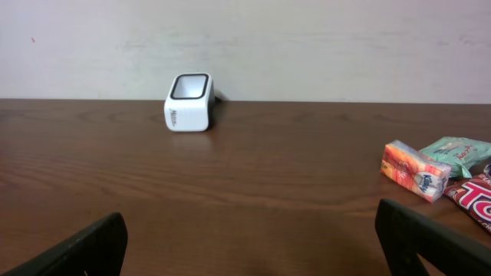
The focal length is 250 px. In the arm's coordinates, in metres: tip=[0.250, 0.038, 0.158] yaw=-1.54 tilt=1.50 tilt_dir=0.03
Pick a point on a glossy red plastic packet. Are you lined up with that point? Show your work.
Glossy red plastic packet: at (469, 192)
Where the gripper would land if it went straight down: below the image
Gap right in the image ≈ 0.262 m
Gap up in the image ≈ 0.160 m
Image right, in the arm's axes = (cos(yaw), sin(yaw)) = (cos(-1.54), sin(-1.54)) = (0.031, -1.000)
Image up, in the arm's axes = (-sin(yaw), cos(yaw)) = (1.000, 0.031)
Move = gap right × image right + gap up × image up = 0.262 × (0.031, -1.000) + 0.160 × (1.000, 0.031) = (0.168, -0.257) m
Target = tip + move = (0.250, 0.038) + (0.168, -0.257) = (0.418, -0.219) m
Length of the move = √(0.168² + (-0.257)²) = 0.307 m
Lined up (within 0.02 m)? 0.307 ≥ 0.02, so no
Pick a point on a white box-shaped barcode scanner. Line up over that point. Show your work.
White box-shaped barcode scanner: at (188, 106)
Where the gripper would land if it went straight down: below the image
Gap right in the image ≈ -0.109 m
Gap up in the image ≈ 0.366 m
Image right, in the arm's axes = (cos(yaw), sin(yaw)) = (cos(-1.54), sin(-1.54)) = (0.031, -1.000)
Image up, in the arm's axes = (-sin(yaw), cos(yaw)) = (1.000, 0.031)
Move = gap right × image right + gap up × image up = -0.109 × (0.031, -1.000) + 0.366 × (1.000, 0.031) = (0.363, 0.120) m
Target = tip + move = (0.250, 0.038) + (0.363, 0.120) = (0.613, 0.158) m
Length of the move = √(0.363² + 0.120²) = 0.382 m
Lined up before moving (within 0.02 m)? 0.382 ≥ 0.02, so no
